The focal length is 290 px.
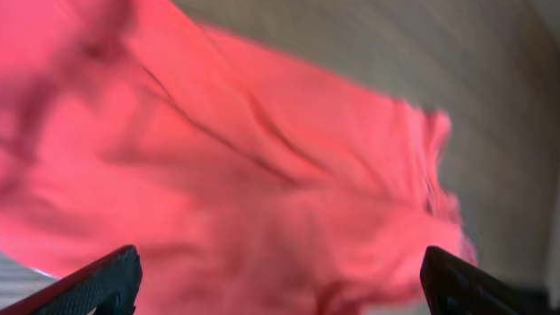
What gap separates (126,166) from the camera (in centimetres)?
18.7

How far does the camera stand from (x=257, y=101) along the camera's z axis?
23.6cm

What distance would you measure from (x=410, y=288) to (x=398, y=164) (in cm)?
16.4

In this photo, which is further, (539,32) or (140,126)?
(539,32)

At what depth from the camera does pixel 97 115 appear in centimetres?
17.6

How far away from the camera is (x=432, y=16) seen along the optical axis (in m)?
0.367

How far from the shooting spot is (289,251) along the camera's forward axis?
0.263 m

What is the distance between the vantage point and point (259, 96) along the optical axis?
0.777 feet

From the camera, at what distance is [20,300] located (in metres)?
0.163

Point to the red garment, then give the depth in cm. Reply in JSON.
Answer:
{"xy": [264, 156], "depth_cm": 24.3}

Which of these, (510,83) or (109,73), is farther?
(510,83)

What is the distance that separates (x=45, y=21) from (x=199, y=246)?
0.549ft

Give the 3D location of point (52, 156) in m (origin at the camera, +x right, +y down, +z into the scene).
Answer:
(-0.129, 0.000, 0.166)

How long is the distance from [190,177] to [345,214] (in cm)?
16.6

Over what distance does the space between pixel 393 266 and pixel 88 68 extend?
35.7 centimetres

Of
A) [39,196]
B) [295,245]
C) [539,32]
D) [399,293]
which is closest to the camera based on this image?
[39,196]

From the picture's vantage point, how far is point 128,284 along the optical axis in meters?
0.089

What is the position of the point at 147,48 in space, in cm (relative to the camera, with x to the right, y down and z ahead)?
(-8.6, -7.1, 18.9)
